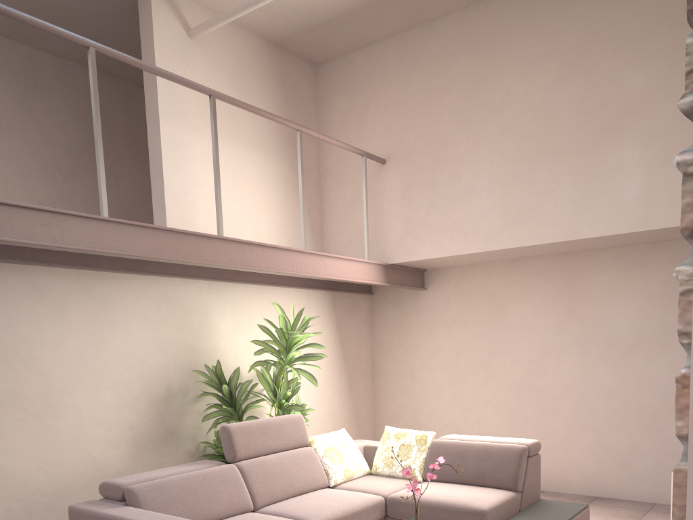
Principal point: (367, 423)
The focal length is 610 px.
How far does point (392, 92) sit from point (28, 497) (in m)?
4.63

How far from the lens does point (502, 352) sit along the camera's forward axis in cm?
607

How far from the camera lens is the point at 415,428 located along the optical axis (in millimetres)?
6772

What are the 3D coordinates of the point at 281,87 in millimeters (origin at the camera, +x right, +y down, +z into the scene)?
(-806, -3178, 5788)

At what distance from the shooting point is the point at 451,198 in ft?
17.9

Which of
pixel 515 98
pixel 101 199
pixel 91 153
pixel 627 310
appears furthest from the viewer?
pixel 91 153

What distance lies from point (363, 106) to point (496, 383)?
297 cm

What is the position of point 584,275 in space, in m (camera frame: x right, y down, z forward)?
(1.96, -1.33, 5.53)

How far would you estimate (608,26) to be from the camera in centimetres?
456

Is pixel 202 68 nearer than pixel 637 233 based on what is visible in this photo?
No

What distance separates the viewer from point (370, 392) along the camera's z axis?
7.00 metres

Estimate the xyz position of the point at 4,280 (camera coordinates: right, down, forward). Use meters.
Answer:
(-2.25, -0.89, 3.81)

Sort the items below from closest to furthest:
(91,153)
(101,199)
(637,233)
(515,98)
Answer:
(101,199)
(637,233)
(515,98)
(91,153)

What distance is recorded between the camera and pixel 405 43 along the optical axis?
18.2 feet

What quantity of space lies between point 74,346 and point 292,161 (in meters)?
2.96

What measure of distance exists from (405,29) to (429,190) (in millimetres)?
1433

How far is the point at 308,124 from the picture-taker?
6105 millimetres

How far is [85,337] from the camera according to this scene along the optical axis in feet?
13.9

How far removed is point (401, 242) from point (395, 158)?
0.78m

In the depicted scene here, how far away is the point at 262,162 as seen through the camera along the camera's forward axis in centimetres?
564

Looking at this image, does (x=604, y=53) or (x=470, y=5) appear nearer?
(x=604, y=53)

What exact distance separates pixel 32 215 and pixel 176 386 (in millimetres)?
1829

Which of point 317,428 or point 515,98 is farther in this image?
point 317,428
